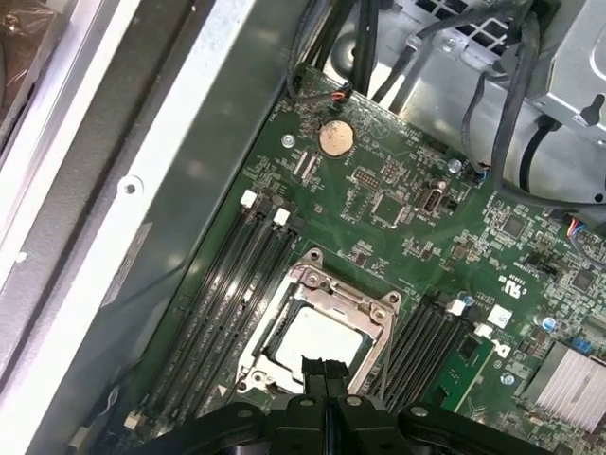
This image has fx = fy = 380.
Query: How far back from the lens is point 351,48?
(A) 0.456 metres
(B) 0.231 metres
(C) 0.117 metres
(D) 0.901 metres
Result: B
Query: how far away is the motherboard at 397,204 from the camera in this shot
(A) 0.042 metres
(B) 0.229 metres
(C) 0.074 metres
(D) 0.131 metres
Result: B
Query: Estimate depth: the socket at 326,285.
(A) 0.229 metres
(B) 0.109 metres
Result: A
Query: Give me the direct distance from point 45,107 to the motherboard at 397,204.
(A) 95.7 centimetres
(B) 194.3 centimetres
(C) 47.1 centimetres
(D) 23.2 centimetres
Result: D
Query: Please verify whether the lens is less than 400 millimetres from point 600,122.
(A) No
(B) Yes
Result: B
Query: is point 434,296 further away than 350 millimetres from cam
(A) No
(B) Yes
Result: A
